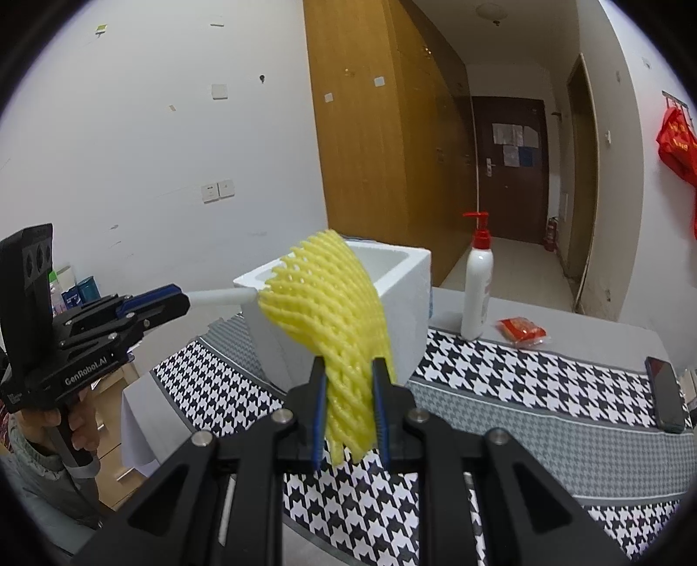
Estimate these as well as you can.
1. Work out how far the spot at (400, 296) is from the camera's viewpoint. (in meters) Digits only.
0.254
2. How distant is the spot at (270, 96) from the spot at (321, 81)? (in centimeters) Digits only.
37.7
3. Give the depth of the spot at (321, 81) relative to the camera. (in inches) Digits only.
49.2
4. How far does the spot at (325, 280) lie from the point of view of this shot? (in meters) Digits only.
0.141
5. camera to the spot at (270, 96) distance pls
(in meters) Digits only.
1.114
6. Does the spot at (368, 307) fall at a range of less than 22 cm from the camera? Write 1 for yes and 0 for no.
1
